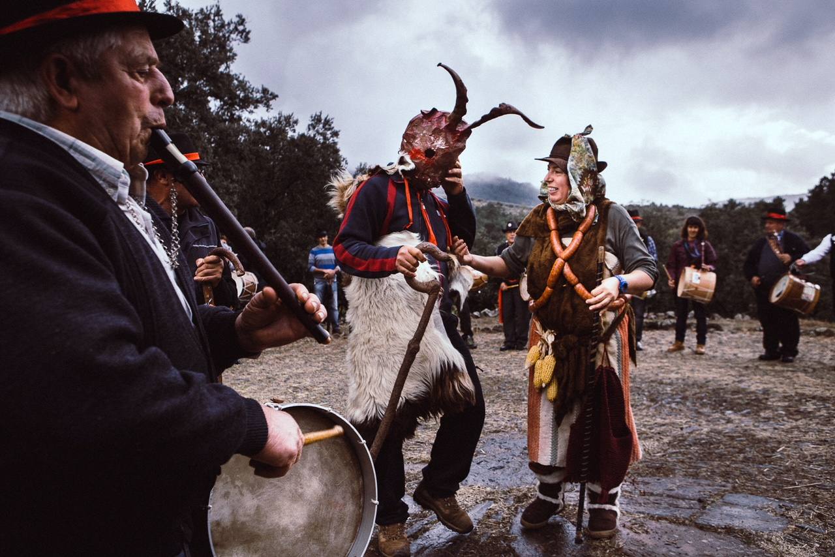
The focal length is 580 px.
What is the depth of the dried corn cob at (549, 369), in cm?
351.2
